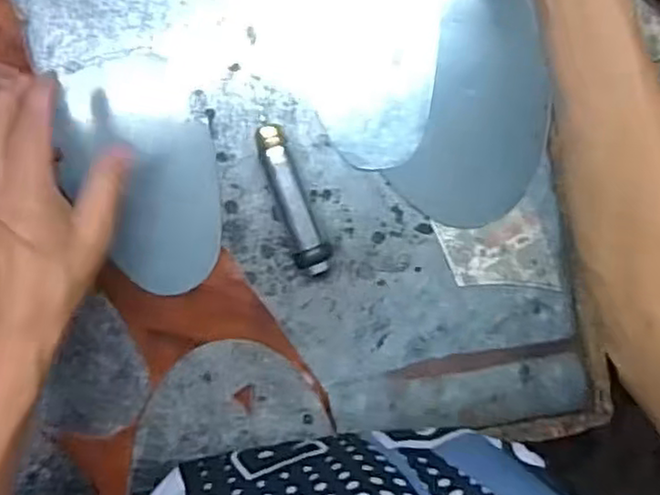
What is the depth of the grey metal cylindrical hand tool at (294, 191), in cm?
46.8
